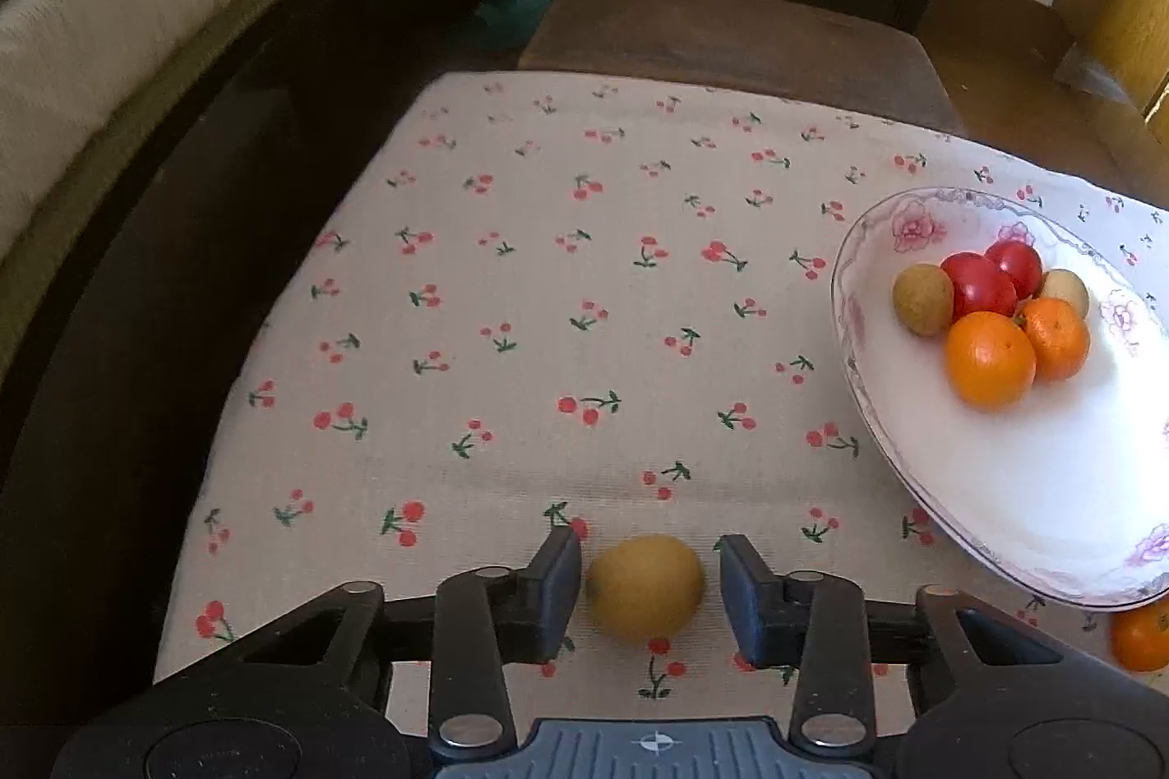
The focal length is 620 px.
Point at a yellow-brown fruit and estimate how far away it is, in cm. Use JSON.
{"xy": [646, 587], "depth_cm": 14.3}
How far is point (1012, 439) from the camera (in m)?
0.206
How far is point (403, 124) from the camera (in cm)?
27.1
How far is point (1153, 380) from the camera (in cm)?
21.3
